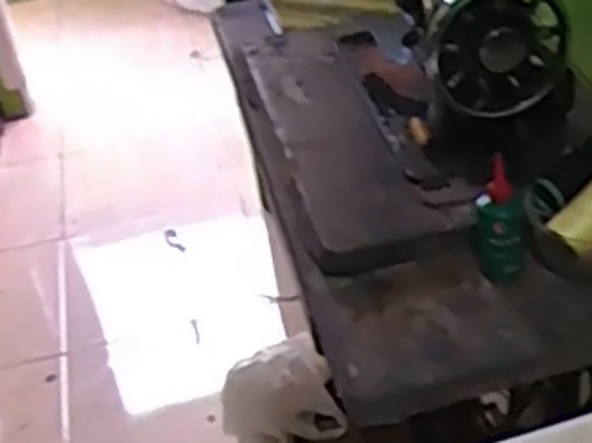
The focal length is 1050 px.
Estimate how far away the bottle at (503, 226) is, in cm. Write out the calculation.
Edges: (496, 153), (505, 282)
Real size: about 11.4 cm
Apparent size = sqrt((505 - 496)^2 + (282 - 153)^2) = 129 px
Distance = focal length * real size / apparent size = 1050 * 11.4 / 129 = 92.8 cm
